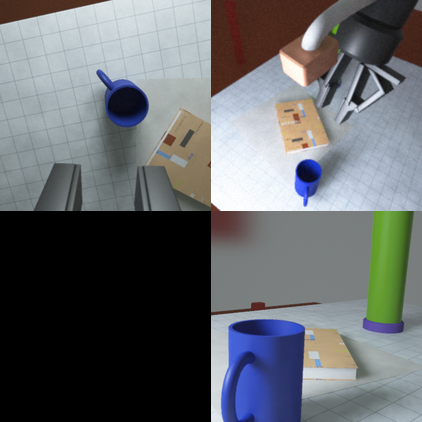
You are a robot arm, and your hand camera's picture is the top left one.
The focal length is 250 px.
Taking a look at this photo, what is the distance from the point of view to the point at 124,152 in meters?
0.492

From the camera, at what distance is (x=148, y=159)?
495mm

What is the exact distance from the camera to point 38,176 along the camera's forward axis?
499 millimetres

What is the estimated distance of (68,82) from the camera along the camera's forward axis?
1.520 ft

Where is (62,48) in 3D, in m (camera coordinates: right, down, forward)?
(-0.078, -0.103, 0.451)

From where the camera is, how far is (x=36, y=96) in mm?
467

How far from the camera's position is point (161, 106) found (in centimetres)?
47.5

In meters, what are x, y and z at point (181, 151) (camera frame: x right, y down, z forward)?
(0.144, 0.088, 0.475)

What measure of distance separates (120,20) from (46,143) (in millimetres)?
269

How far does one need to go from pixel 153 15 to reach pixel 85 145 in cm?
27.2

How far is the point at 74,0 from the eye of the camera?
49.74 inches

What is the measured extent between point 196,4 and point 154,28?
8.3 cm

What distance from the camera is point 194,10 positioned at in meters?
0.442

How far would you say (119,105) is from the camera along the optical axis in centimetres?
46.9

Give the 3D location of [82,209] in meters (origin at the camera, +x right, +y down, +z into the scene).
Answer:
(-0.049, 0.216, 0.515)
